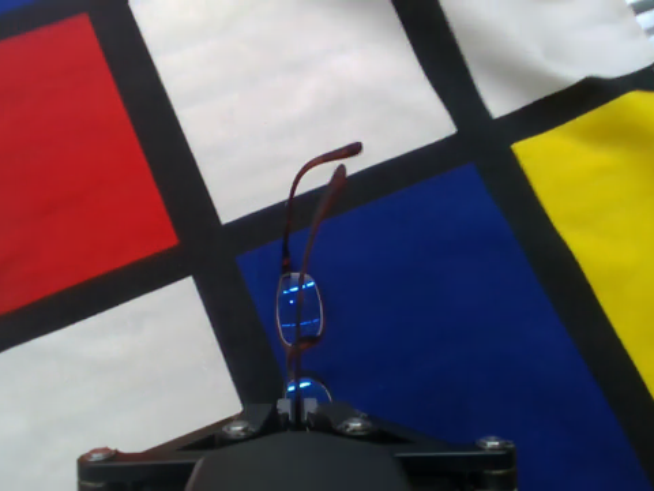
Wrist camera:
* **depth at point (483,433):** 33.6 centimetres.
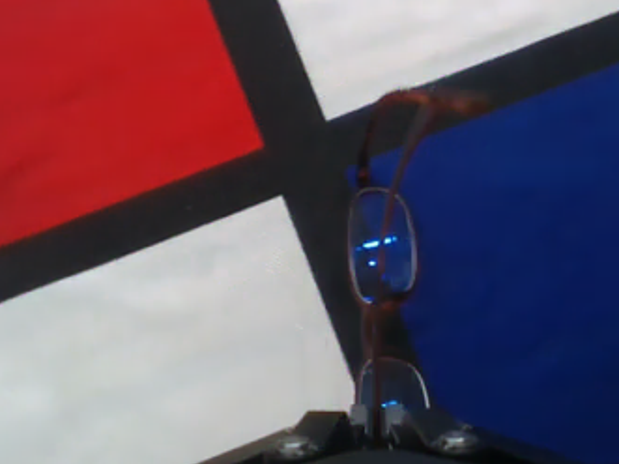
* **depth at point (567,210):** 32.6 centimetres.
